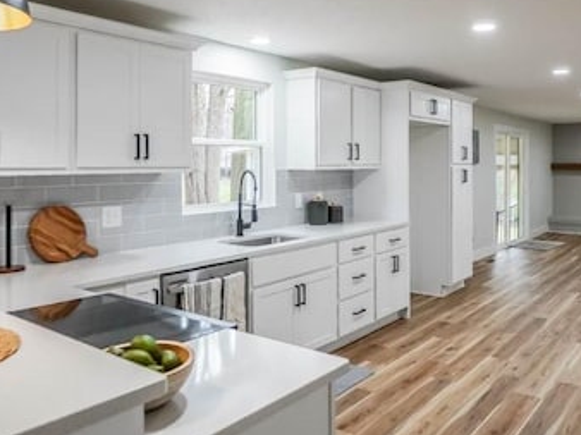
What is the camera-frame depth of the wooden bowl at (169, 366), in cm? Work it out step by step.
Edges: (107, 351), (193, 351)
Real size across the line of sight ≈ 19.1 cm
Apparent size = 193 − 107 = 86 px
Focal length ≈ 560 px
Distance = focal length × real size ÷ apparent size = 560 × 19.1 ÷ 86 = 124.4 cm
